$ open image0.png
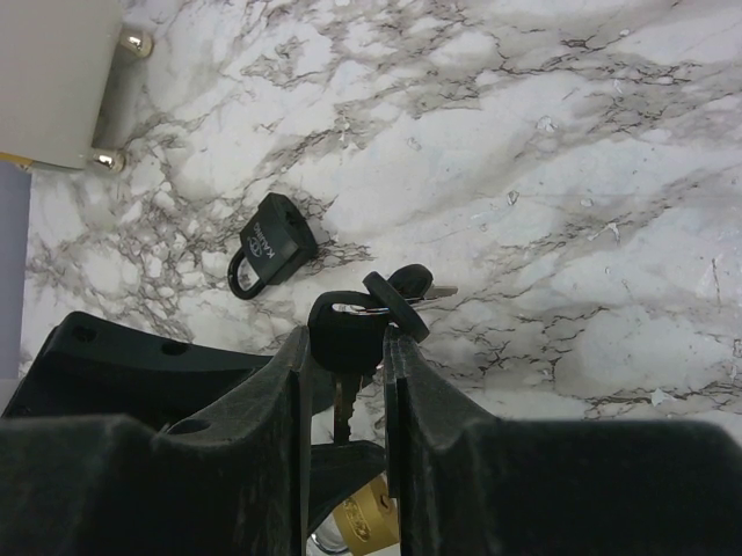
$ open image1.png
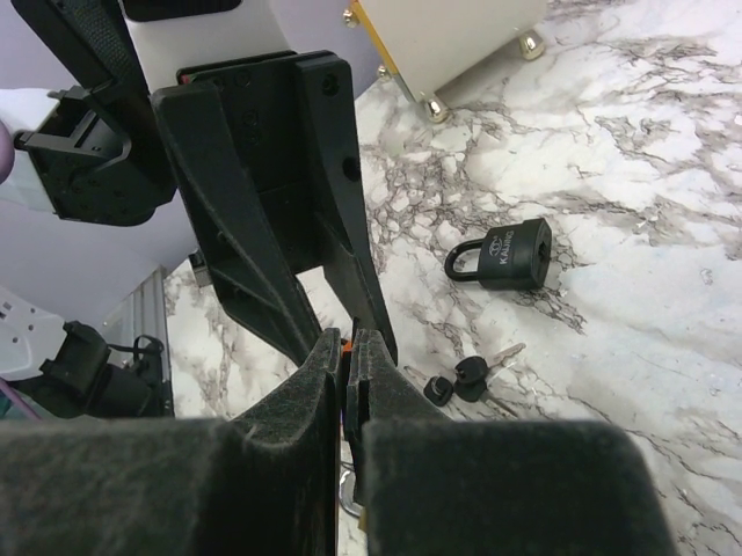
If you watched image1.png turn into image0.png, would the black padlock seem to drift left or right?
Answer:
left
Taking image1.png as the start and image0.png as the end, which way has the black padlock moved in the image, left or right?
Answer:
left
